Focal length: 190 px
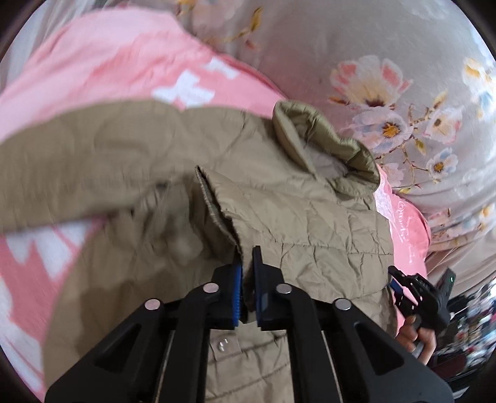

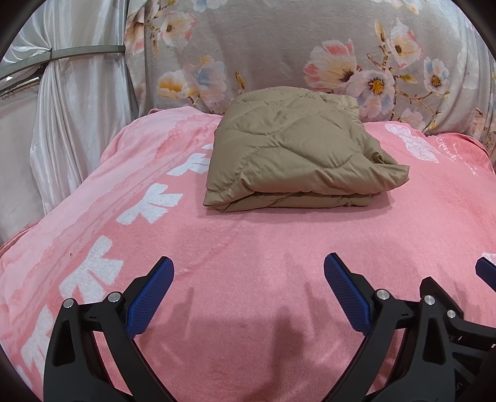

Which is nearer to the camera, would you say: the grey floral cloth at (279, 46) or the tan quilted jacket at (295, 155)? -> tan quilted jacket
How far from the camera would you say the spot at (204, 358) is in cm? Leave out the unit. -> 10.2
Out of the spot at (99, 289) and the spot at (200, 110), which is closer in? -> spot at (99, 289)
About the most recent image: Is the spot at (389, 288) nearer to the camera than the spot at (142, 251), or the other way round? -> spot at (389, 288)
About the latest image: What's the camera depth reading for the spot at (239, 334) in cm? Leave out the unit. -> 11.9
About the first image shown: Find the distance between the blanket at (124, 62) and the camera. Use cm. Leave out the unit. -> 21.9
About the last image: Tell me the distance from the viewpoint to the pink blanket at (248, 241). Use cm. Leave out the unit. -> 20.1
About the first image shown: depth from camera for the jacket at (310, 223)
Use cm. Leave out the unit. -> 22.3
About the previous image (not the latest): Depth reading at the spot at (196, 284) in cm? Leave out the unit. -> 14.2
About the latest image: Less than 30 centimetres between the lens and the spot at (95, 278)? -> Yes
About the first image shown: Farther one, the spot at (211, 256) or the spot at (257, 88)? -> spot at (257, 88)
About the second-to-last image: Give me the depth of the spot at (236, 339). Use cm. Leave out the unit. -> 13.3
